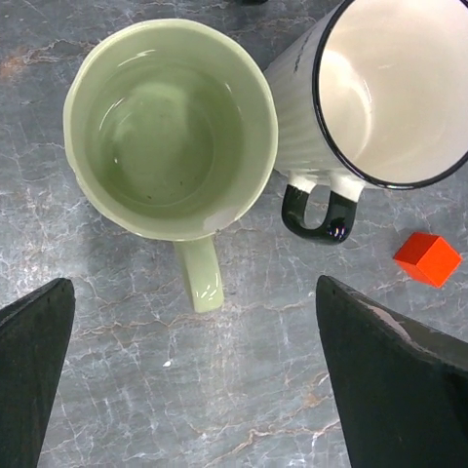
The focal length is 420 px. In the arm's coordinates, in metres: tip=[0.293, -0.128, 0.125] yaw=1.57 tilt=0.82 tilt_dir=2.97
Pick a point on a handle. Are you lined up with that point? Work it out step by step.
Handle: at (193, 251)
Going straight down, the gripper lands at: (175, 267)
Offset right in the image ≈ 0.007 m
Offset up in the image ≈ 0.009 m
Image right, in the arm's axes = (cos(yaw), sin(yaw)) = (cos(1.57), sin(1.57)) = (0.001, 1.000)
Image up, in the arm's axes = (-sin(yaw), cos(yaw)) = (-1.000, 0.001)
Move = offset right * image right + offset up * image up = 0.007 * (0.001, 1.000) + 0.009 * (-1.000, 0.001) = (-0.009, 0.007) m
New position = tip + move = (0.293, -0.128) + (-0.009, 0.007) = (0.284, -0.121) m
Length of the move = sqrt((-0.009)^2 + 0.007^2) = 0.011 m
Lined up (within 0.02 m)? 0.011 < 0.02, so yes
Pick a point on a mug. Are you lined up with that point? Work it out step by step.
Mug: at (170, 124)
Going straight down, the gripper lands at: (175, 267)
Offset right in the image ≈ 0.005 m
Offset up in the image ≈ 0.077 m
Image right, in the arm's axes = (cos(yaw), sin(yaw)) = (cos(1.57), sin(1.57)) = (0.001, 1.000)
Image up, in the arm's axes = (-sin(yaw), cos(yaw)) = (-1.000, 0.001)
Move = offset right * image right + offset up * image up = 0.005 * (0.001, 1.000) + 0.077 * (-1.000, 0.001) = (-0.077, 0.005) m
New position = tip + move = (0.293, -0.128) + (-0.077, 0.005) = (0.216, -0.123) m
Length of the move = sqrt((-0.077)^2 + 0.005^2) = 0.077 m
Lined up (within 0.02 m)? 0.077 >= 0.02, so no
